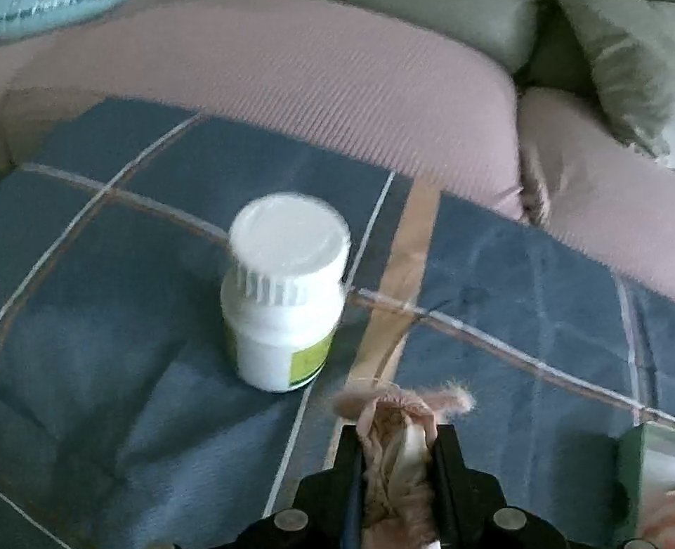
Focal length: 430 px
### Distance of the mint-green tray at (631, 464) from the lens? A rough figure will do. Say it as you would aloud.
Twenty-one centimetres.

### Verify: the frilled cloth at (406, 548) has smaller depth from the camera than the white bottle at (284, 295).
Yes.

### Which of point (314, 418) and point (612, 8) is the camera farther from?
Point (612, 8).

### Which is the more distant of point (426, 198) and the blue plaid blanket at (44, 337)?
Point (426, 198).

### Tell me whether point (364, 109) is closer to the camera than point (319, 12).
Yes.

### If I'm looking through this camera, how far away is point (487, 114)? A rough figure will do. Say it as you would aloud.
Fifty-five centimetres.

